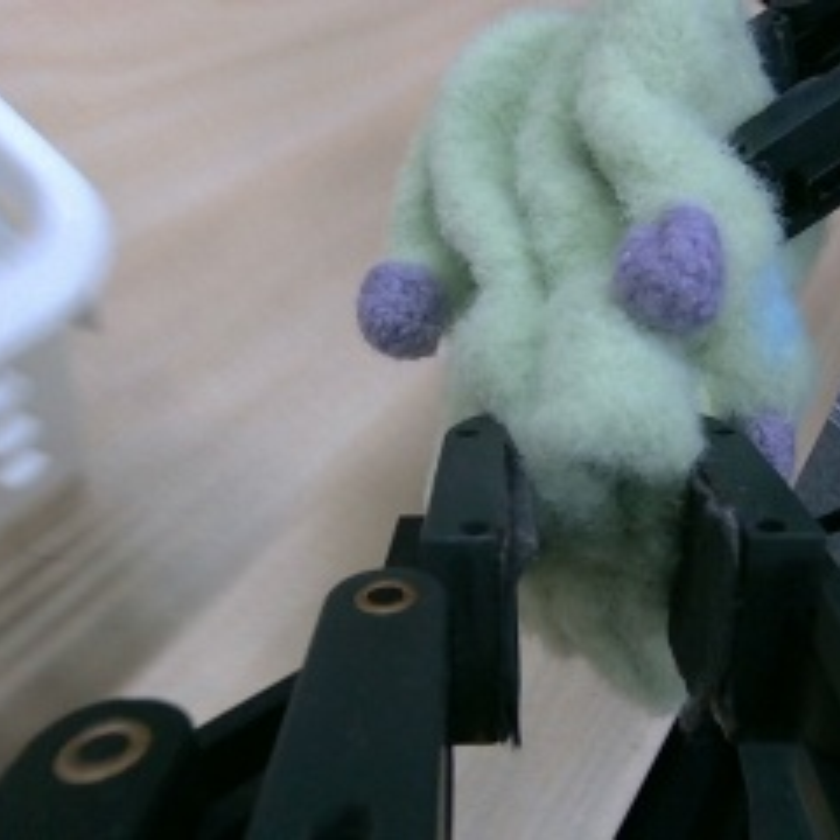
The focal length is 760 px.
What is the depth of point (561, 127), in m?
0.127
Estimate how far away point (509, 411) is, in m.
0.097
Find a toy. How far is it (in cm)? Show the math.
Location: (596, 271)
Endpoints: (367, 338), (811, 361)
Size in pixels = sqrt((811 - 367)^2 + (361 - 338)^2) = 445 px
Real size: about 7.1 cm
Distance = focal length * real size / size in pixels = 760 * 7.1 / 445 = 12.1 cm
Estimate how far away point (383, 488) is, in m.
0.198
